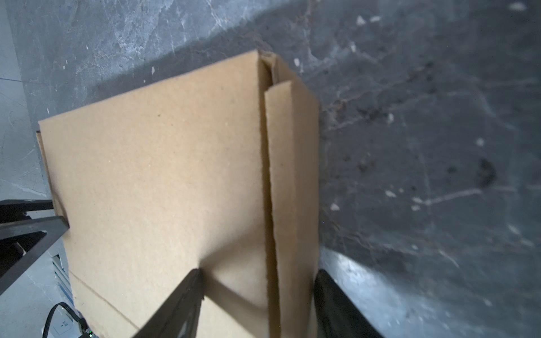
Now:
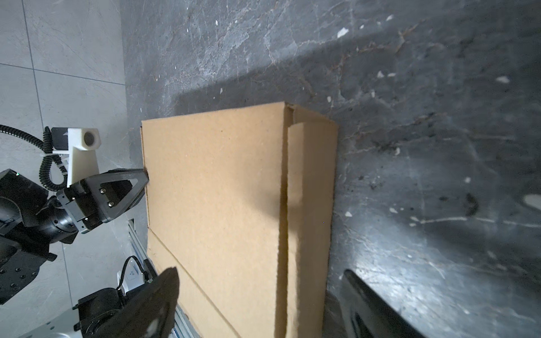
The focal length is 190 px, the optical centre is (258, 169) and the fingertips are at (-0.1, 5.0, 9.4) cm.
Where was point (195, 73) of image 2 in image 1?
[114, 51]
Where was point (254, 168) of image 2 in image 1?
[217, 163]
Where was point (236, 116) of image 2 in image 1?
[180, 87]
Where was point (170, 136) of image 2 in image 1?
[82, 136]
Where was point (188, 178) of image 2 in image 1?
[117, 194]
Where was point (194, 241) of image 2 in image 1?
[137, 280]
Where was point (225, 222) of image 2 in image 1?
[180, 248]
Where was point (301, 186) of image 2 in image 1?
[293, 182]
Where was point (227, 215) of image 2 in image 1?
[182, 238]
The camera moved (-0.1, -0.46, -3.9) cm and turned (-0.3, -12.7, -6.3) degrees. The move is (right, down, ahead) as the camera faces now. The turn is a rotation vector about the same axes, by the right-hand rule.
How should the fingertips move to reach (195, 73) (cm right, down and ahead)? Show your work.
In image 1: (114, 51)
Lens distortion: small
With the camera's turn undone = (114, 51) rotated by (0.3, 12.7, 6.3) degrees = (183, 53)
Shift in y = 53 - 73 = -20 px
Pixels from centre = 53 - 169 = -116 px
Depth = (focal length · move down - pixels from centre · move ahead) / shift = (190 · (-0.46) - (-116) · (-3.9)) / (-20) = (-87.4 - 452.4) / (-20) = -539.8 / (-20) = 27.0 cm
Right of the camera ≈ -8.9 cm
Down from the camera ≈ -12.8 cm
From the fingertips = (right, down, depth) - fingertips = (-8.9, -12.8, 27.0) - (-0.1, 5.0, 9.4) = (-8.8, -17.8, 17.6) cm
Between the fingers? no
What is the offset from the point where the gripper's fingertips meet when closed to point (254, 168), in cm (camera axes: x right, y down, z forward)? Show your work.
In image 1: (217, 163)
Lens distortion: small
With the camera's turn undone = (217, 163) rotated by (0.3, 12.7, 6.3) degrees = (261, 160)
Shift in y = 160 - 168 = -8 px, too small to triangulate
Depth by eye ≈ 12.4 cm
Right of the camera = (x - centre x) · depth / focal length = (254 - 258) · 12.4 / 190 = -0.3 cm
Down from the camera = (y - centre y) · depth / focal length = (168 - 169) · 12.4 / 190 = -0.1 cm
From the fingertips = (right, down, depth) - fingertips = (-0.3, -0.1, 12.4) - (-0.1, 5.0, 9.4) = (-0.2, -5.1, 3.0) cm
Between the fingers? no
